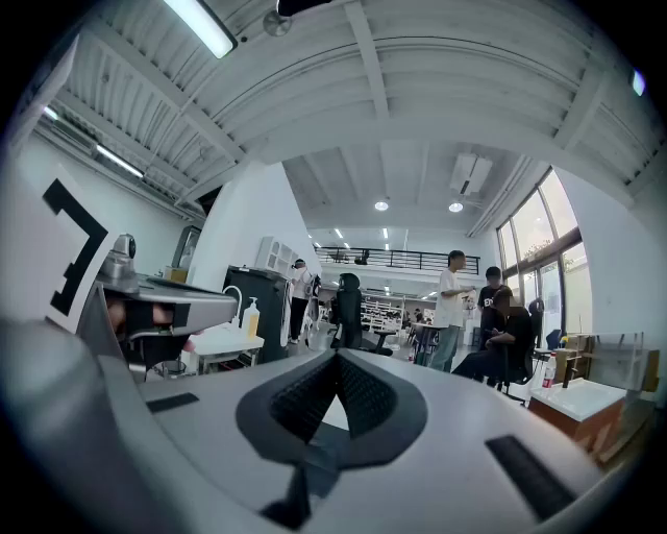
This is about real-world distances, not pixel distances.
Query: How much distance lies between the point at 421,191 and the point at 340,256, point to point? Tell me briefly.
Result: 4.64 m or so.
Query: Depth reading at the point at 279,336? Tell me briefly.
Result: Approximately 1.59 m.
Query: Between the point at 352,258 and the point at 378,137, what's the distance? Tell me briefly.
Result: About 6.55 m, straight-line.
Query: Say how far the point at 279,336 is from the point at 443,231. Tell me briefly.
Result: Looks like 7.64 m.
Query: What is the depth value of the point at 421,191? Tell me briefly.
Result: Roughly 5.55 m from the viewpoint.
Query: Which one is less deep in the scene, the point at 378,137 or the point at 352,258? Tell me briefly.
Result: The nearer one is the point at 378,137.
Query: How much distance separates the camera from the point at 272,163? Tell me briefly.
Result: Maybe 1.65 m.
